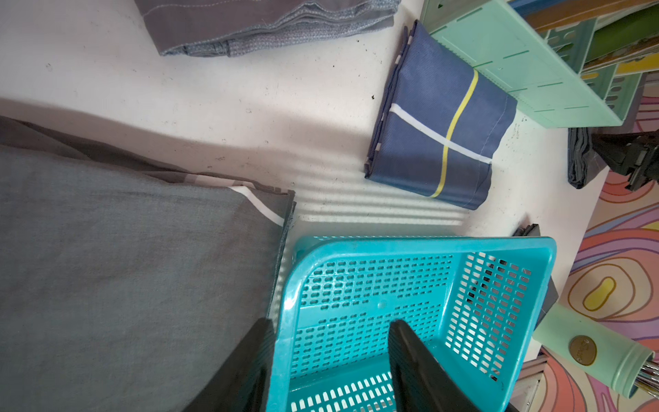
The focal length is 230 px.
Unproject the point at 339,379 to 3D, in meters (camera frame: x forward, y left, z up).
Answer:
(0.311, -0.013, -0.223)

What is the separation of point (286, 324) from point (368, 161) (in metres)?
0.179

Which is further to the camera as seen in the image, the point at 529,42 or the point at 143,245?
the point at 529,42

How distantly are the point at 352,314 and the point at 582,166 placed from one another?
527mm

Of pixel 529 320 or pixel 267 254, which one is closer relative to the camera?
pixel 267 254

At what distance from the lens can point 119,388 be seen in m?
0.193

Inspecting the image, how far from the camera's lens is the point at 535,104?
0.329 m

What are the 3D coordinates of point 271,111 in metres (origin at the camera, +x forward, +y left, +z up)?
(0.212, 0.054, 0.078)

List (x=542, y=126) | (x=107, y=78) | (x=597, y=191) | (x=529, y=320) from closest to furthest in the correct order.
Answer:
(x=107, y=78) → (x=529, y=320) → (x=542, y=126) → (x=597, y=191)

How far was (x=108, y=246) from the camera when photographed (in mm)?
163

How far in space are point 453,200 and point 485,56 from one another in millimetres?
162

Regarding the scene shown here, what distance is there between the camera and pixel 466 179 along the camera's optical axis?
0.317 m

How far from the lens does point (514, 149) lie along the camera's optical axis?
0.379 meters

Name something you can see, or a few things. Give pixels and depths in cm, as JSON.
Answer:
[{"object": "grey cloth", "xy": [124, 267], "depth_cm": 17.1}]

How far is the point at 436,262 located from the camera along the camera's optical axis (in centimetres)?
35.6

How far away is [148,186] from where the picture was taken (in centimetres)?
15.8

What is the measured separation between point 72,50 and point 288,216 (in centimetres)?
18.1

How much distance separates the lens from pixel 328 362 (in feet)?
1.024
